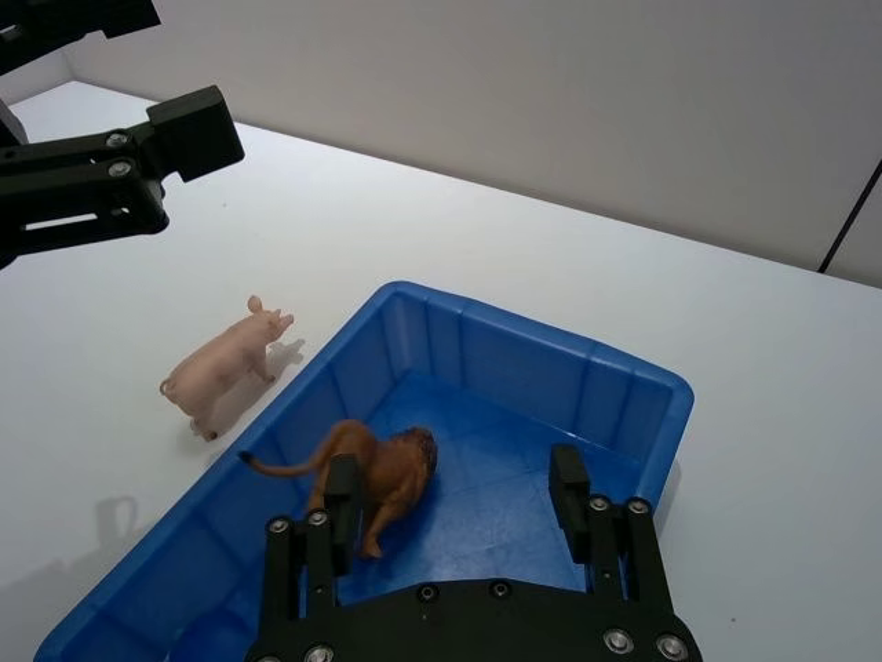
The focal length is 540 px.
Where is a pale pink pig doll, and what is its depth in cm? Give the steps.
Position in the image: (225, 359)
Edges: (185, 412), (281, 316)
Size in pixels = sqrt((281 - 185)**2 + (412 - 316)**2) = 136 px
Real size ~ 8.3 cm
Distance from the camera = focal length * real size / size in pixels = 540 * 8.3 / 136 = 33.0 cm
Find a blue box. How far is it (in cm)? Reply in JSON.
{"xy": [503, 385], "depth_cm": 32.4}
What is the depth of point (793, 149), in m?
0.38
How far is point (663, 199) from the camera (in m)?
0.45
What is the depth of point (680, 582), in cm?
26.5
